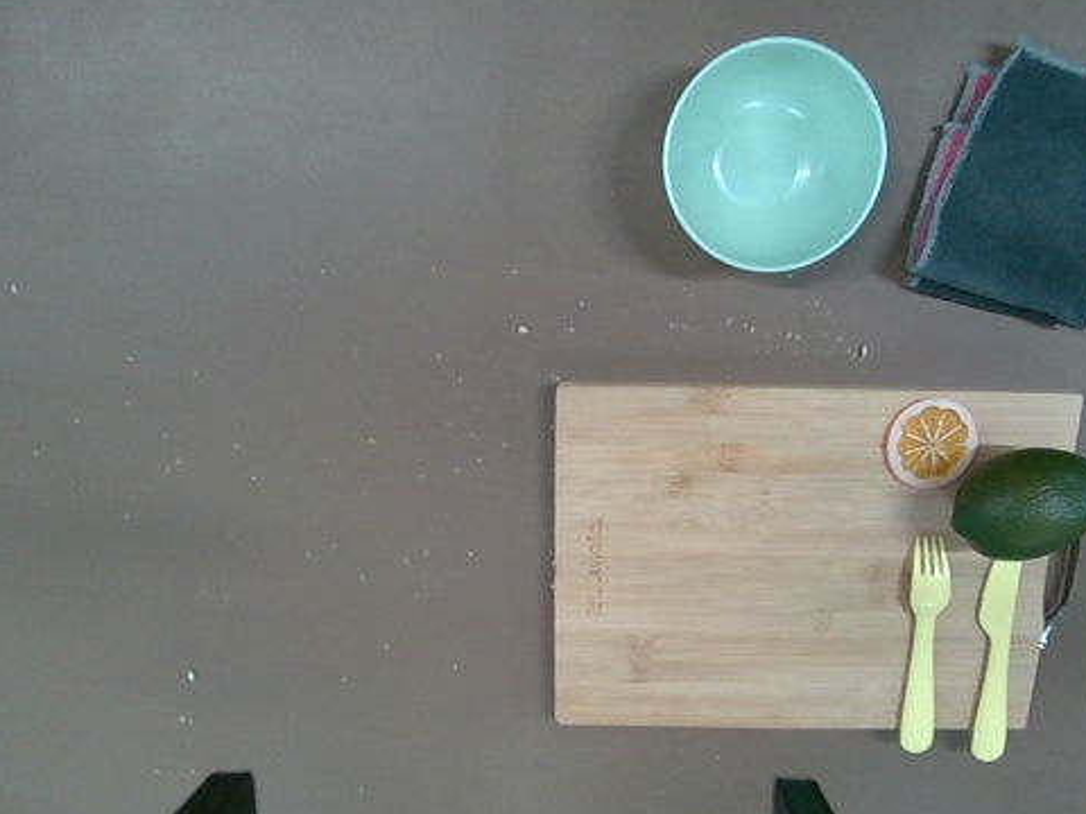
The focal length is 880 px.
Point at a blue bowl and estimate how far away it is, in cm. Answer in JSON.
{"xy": [779, 132], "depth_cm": 49.9}
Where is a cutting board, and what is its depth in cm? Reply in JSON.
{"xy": [738, 527], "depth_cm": 56.6}
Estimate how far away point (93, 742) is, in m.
0.64
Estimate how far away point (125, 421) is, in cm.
57.0
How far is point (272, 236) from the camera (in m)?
0.54
